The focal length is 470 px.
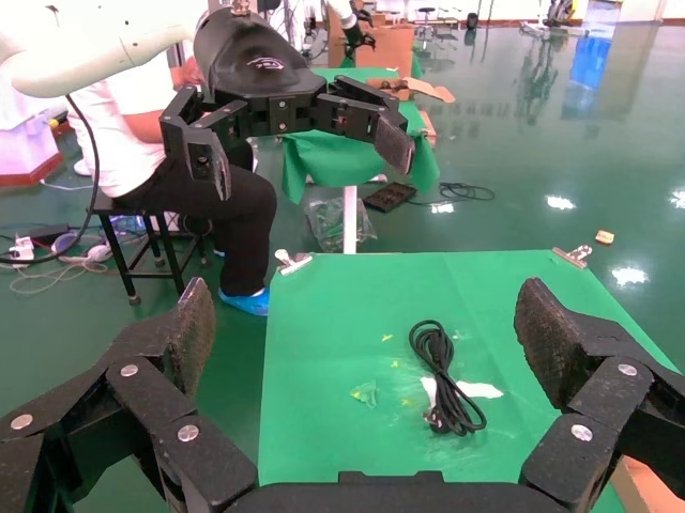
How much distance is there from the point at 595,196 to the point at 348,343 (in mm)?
2587

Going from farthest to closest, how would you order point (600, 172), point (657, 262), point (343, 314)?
point (600, 172) → point (657, 262) → point (343, 314)

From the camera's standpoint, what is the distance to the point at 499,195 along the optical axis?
9.123 feet

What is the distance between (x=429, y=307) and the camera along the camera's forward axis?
78.5cm

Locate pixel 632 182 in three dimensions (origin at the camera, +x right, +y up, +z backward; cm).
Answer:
(178.9, 46.0, -291.0)

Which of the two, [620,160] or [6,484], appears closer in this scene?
[6,484]

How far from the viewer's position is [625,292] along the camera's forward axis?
2.060m

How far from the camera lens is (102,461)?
93mm

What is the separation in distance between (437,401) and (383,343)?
0.425ft

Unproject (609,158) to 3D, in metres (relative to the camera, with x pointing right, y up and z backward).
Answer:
(1.815, 0.666, -3.203)

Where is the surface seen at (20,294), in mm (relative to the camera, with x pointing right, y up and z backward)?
(-1476, -175, -2091)

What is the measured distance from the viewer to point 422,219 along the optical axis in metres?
2.551

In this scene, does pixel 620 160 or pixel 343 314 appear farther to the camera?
pixel 620 160

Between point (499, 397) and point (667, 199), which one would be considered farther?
point (667, 199)

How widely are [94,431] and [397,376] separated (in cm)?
59.5

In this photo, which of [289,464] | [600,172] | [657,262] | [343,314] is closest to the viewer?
[289,464]

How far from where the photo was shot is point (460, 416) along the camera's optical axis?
59.2 centimetres

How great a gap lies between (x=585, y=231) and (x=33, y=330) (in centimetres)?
265.1

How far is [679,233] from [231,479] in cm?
296.5

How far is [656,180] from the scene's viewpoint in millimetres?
2948

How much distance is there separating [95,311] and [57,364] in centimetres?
31.0

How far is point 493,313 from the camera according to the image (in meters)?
0.772

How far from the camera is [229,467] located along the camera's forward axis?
7.3cm
